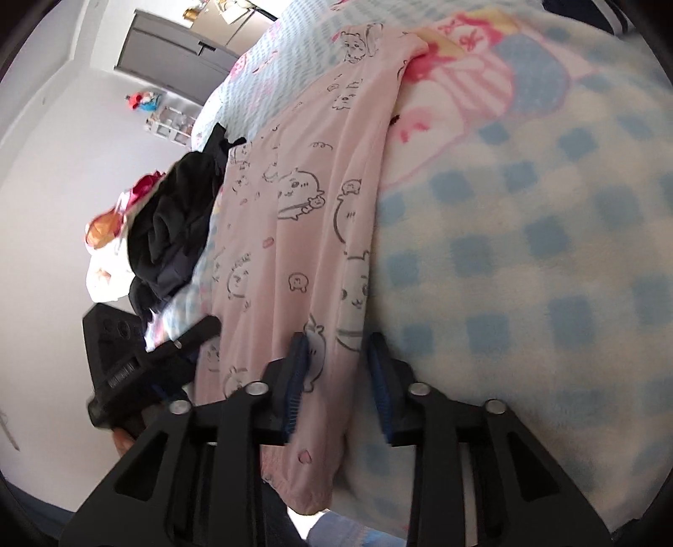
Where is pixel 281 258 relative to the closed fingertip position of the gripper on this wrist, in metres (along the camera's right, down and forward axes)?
(-0.032, -0.045, 0.015)

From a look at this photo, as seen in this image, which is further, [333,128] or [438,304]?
[333,128]

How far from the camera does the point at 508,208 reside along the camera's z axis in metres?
0.076

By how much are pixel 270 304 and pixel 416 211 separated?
100mm

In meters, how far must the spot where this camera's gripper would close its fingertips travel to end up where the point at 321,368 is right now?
0.020

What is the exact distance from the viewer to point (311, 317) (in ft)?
0.405

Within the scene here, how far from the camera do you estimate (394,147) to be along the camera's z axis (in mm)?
129

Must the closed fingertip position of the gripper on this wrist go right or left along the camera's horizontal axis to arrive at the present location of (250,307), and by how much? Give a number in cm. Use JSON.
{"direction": "left", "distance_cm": 5.7}

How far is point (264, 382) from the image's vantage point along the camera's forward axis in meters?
0.086

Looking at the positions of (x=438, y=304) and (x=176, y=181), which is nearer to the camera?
(x=438, y=304)

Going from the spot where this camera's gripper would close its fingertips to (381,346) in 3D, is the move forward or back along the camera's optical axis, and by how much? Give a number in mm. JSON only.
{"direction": "back", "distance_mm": 29}

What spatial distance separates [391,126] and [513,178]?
3.46 inches

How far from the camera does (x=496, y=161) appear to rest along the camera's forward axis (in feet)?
0.269

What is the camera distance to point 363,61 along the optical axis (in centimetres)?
19.0

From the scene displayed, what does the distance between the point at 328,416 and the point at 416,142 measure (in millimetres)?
141

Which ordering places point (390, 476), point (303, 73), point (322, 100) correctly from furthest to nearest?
point (303, 73) → point (322, 100) → point (390, 476)

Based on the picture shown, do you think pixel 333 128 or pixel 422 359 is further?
pixel 333 128

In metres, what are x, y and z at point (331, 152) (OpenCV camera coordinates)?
(-0.002, -0.080, 0.157)

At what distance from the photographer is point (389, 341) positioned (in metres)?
0.102

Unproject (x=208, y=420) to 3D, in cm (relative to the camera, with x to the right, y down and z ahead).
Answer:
(-4.0, 4.7, 6.6)

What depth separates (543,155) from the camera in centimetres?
6.5

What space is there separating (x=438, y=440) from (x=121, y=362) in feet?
0.646

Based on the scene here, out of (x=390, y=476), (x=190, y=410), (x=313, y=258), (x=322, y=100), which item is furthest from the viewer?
(x=322, y=100)

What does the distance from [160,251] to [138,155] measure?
2.434m

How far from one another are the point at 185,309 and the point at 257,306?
21.9 centimetres

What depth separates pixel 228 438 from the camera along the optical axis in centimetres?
5.4

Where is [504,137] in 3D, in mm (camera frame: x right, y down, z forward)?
(71, -57, 80)
